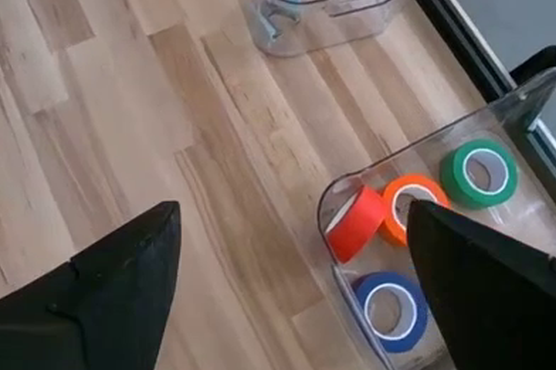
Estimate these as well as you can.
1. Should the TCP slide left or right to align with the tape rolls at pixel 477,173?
Right.
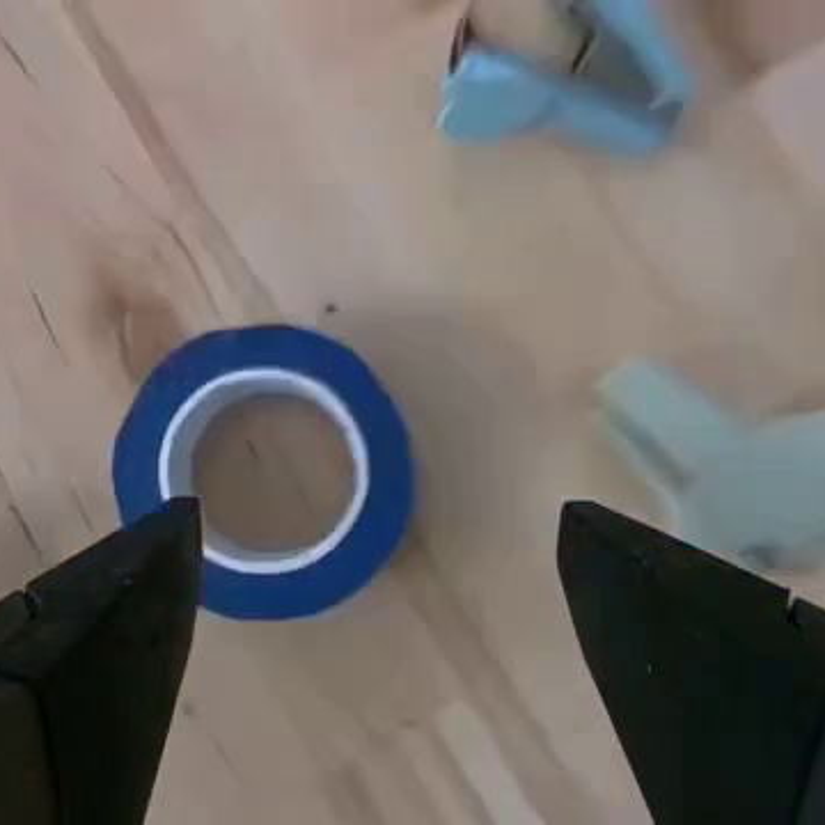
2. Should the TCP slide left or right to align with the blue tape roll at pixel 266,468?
Left.
